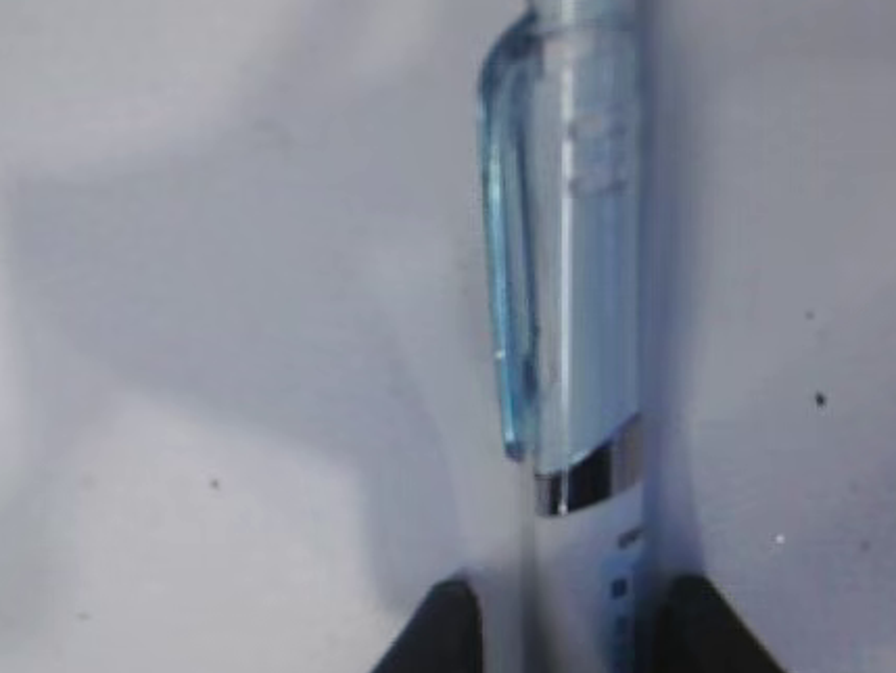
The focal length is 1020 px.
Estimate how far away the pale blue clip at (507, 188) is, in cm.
10.1
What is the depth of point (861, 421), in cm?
11.0
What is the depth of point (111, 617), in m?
0.124
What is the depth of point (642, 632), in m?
0.113
